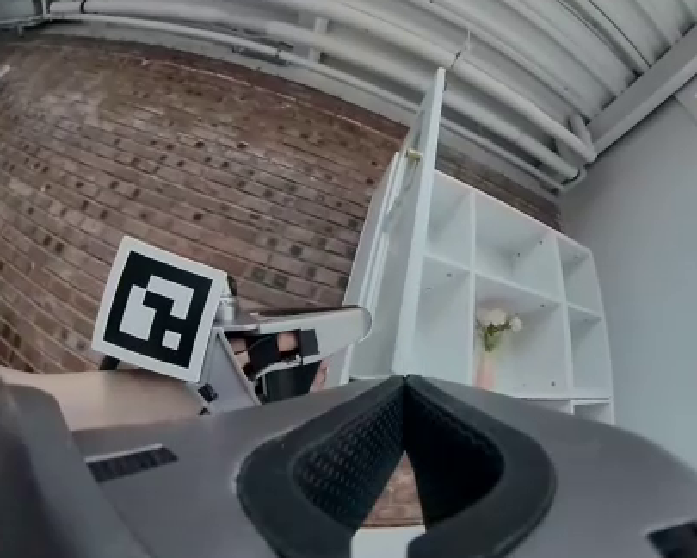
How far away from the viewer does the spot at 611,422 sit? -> 60.1 centimeters
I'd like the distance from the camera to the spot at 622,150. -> 92.6 centimeters
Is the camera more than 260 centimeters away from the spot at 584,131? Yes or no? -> No
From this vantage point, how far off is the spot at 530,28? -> 80.2 centimeters
